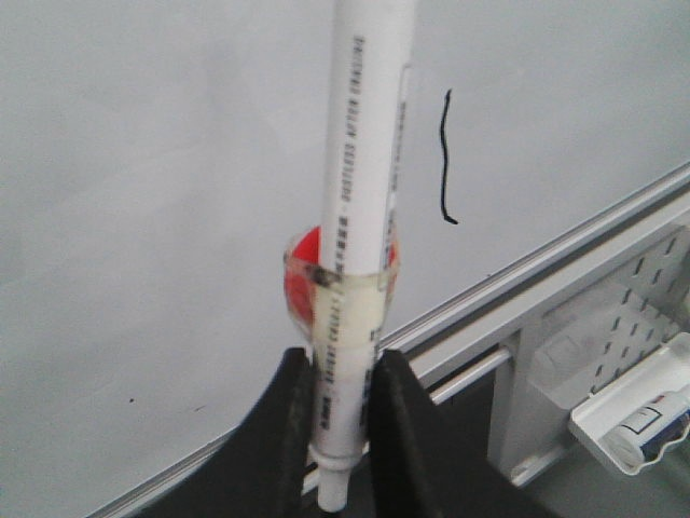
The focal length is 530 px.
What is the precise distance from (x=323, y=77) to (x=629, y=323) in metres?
0.48

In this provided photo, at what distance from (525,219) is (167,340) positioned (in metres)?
0.21

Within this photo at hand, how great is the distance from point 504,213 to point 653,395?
452 millimetres

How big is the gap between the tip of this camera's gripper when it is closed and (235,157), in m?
0.10

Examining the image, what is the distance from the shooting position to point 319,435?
113 millimetres

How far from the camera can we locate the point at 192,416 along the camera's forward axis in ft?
0.83

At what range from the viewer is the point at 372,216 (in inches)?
3.86

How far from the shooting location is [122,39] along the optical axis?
0.15 metres

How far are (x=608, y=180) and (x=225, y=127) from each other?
0.26 m

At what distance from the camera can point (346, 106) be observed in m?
0.09

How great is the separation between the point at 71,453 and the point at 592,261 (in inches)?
13.66

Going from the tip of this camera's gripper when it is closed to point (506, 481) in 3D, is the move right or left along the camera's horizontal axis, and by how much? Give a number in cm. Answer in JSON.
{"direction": "right", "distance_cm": 2.1}

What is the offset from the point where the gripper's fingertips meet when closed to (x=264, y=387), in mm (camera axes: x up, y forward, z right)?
(-43, 154, -41)

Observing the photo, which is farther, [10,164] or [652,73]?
[652,73]

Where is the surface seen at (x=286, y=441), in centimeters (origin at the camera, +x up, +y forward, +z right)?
(-3.0, 7.8, -0.9)

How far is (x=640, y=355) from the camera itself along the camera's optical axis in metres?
0.63

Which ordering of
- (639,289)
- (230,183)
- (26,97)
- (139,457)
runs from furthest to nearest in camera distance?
(639,289), (139,457), (230,183), (26,97)

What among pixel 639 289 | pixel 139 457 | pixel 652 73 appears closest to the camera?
pixel 139 457

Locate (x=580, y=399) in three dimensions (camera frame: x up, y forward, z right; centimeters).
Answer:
(-18.3, 60.5, 26.5)

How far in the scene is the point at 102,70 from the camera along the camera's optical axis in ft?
0.49

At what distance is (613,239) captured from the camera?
15.81 inches

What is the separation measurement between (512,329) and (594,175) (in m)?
0.12

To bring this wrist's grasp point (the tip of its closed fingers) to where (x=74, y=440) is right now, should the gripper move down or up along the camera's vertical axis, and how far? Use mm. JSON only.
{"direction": "down", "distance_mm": 51}

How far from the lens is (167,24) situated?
0.491 ft

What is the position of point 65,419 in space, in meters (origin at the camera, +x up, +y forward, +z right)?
(-0.072, 0.213, -0.111)

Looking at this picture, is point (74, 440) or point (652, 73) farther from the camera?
point (652, 73)
